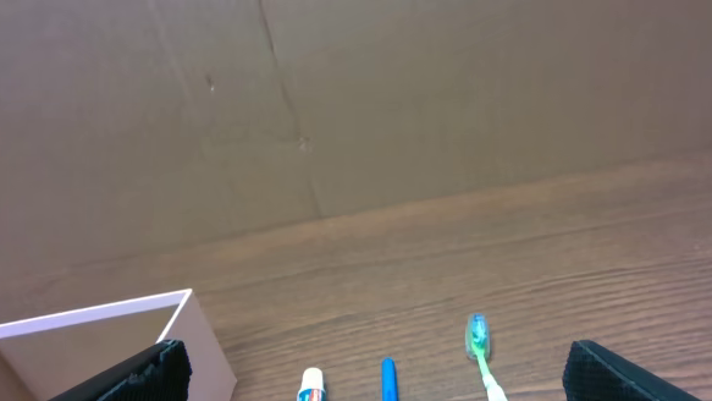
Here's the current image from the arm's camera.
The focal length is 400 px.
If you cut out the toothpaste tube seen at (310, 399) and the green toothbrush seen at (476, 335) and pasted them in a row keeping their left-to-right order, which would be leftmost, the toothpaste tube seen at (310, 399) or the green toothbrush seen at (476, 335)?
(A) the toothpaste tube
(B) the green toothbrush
A
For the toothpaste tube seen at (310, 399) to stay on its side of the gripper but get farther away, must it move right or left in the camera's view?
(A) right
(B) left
B
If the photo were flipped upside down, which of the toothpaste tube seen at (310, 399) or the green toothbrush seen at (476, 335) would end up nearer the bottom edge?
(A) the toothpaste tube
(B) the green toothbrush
B
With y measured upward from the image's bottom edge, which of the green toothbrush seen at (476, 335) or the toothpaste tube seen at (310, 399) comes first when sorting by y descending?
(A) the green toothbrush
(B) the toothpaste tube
A
